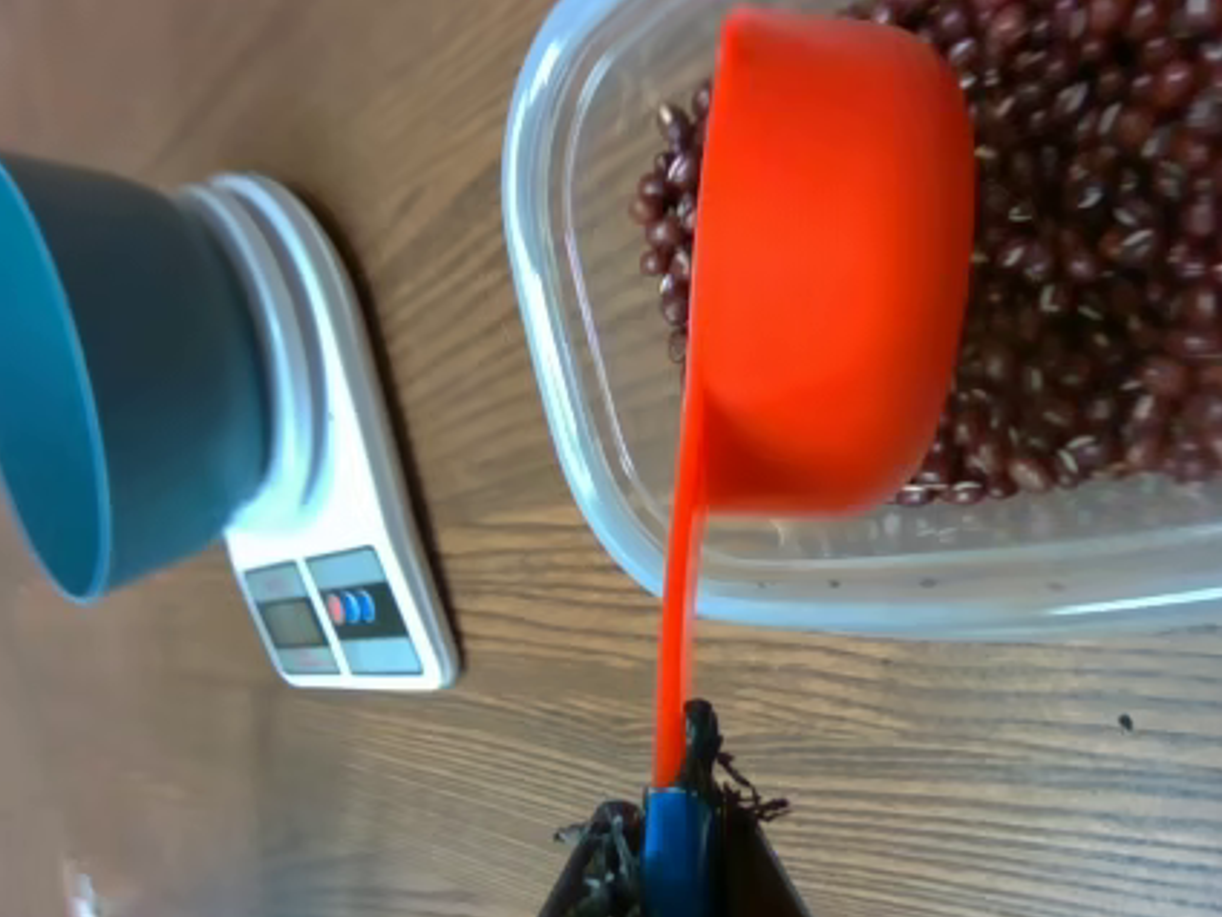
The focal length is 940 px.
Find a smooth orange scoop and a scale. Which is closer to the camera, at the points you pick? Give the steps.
Smooth orange scoop: pixel (808, 330), depth: about 10.0 cm
Scale: pixel (335, 575), depth: about 38.5 cm
Comparison: 10.0 < 38.5
Answer: smooth orange scoop
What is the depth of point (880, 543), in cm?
16.2
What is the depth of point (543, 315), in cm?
18.1
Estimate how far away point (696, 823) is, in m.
0.079
